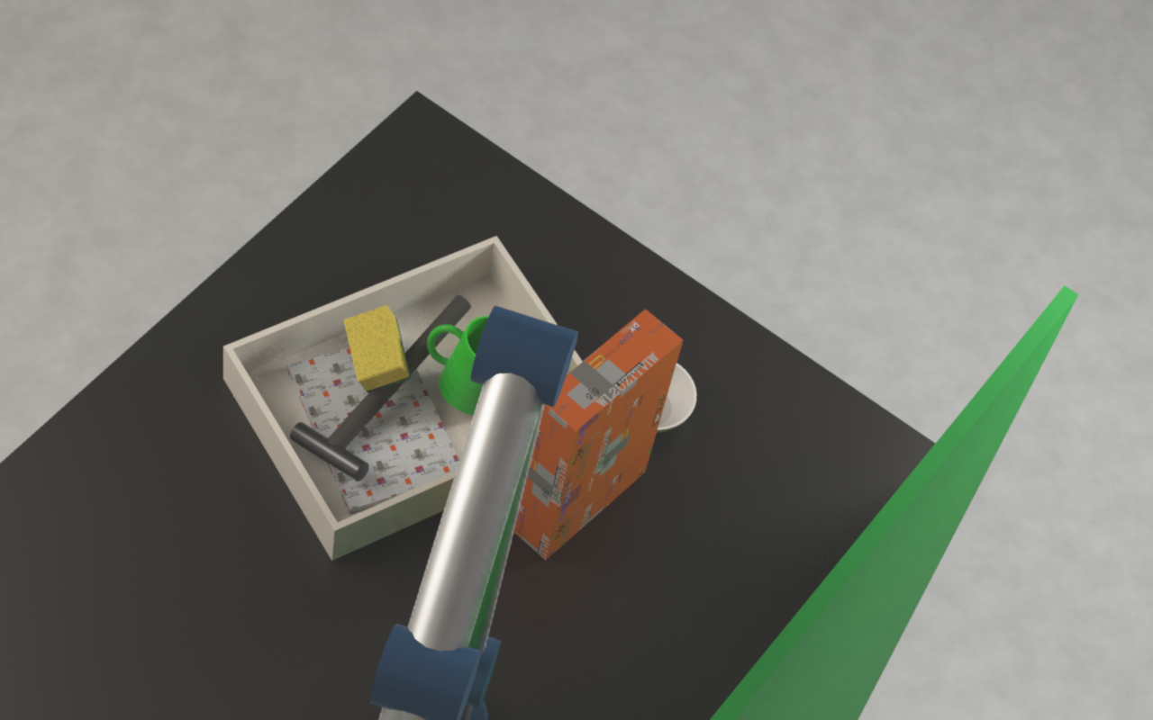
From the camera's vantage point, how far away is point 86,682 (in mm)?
2831

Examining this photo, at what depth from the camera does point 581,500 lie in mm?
2948

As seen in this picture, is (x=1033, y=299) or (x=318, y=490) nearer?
(x=318, y=490)

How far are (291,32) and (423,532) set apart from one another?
1.74m

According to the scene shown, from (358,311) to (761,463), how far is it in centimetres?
56.2

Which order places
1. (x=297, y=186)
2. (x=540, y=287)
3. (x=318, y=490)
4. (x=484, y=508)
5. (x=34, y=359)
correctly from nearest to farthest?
(x=484, y=508), (x=318, y=490), (x=540, y=287), (x=34, y=359), (x=297, y=186)

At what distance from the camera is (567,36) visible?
457.2 centimetres

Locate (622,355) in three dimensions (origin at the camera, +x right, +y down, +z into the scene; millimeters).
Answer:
(55, -6, 2813)

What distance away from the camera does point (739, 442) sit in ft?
10.28

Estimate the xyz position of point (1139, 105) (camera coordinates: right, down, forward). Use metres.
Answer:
(1.097, -0.495, 4.657)

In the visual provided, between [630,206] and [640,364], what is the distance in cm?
158.0

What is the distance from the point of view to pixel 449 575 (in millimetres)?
2271

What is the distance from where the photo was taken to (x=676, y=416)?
10.271 feet

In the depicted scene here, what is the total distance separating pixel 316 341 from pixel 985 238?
171.5cm

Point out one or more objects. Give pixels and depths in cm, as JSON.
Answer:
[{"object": "sponge", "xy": [376, 348], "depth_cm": 302.3}, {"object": "hammer", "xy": [371, 404], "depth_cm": 303.2}]

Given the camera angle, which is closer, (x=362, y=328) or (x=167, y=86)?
(x=362, y=328)

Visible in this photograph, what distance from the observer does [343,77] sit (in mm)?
4447

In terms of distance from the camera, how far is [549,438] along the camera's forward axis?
2802 millimetres
